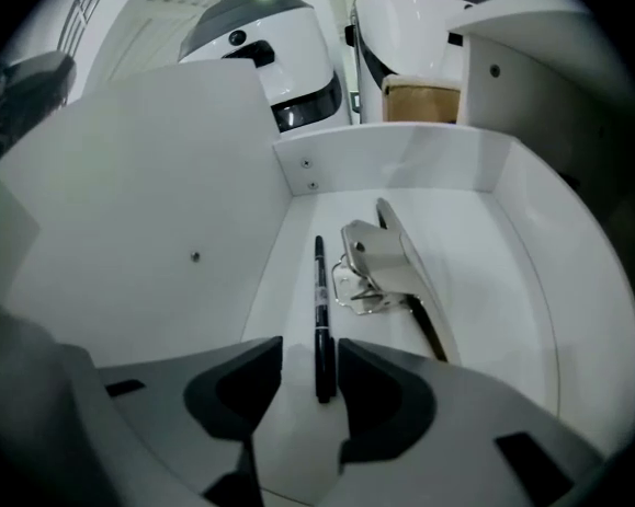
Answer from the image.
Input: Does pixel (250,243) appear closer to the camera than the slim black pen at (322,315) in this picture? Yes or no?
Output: no
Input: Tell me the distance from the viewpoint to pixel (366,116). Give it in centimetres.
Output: Looks like 51.8 centimetres.
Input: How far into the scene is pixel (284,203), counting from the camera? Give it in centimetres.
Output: That's 20.7 centimetres.
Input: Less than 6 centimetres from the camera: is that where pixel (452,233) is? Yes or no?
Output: no
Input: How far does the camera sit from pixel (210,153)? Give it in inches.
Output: It's about 4.0 inches away.
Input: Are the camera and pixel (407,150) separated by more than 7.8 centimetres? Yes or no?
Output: yes
